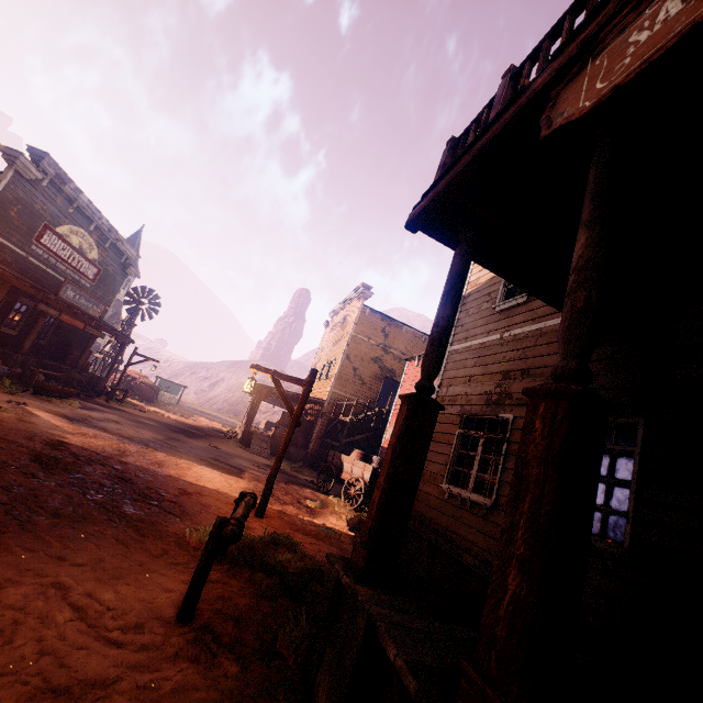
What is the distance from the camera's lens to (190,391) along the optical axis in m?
75.4

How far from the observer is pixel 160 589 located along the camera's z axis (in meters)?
3.63

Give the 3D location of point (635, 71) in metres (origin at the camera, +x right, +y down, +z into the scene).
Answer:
(1.28, -1.26, 1.58)

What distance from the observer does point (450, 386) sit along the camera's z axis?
8.08m

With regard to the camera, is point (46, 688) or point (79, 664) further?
point (79, 664)

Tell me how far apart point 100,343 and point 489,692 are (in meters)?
51.9

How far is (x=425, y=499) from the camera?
7250 mm

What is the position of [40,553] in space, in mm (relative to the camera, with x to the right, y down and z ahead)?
(-3090, 2000, 3488)

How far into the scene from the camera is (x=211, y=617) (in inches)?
136

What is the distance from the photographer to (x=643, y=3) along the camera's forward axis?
175 cm

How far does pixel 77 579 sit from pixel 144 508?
256 cm

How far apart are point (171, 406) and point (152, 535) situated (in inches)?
1279

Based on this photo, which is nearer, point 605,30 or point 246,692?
point 605,30

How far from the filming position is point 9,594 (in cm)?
281

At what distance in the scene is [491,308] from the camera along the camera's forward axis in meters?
7.83

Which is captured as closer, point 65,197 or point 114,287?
point 65,197

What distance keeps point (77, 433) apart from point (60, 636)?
8361mm

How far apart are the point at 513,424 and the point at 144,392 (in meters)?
29.8

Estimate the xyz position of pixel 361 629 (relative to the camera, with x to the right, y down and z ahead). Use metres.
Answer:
(0.08, 2.03, 2.57)

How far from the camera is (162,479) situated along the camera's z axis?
7.73 metres

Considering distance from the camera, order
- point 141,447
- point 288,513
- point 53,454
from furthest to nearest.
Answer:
1. point 141,447
2. point 288,513
3. point 53,454

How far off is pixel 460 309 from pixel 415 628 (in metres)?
7.70

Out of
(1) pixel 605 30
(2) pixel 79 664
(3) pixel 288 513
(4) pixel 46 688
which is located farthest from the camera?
(3) pixel 288 513
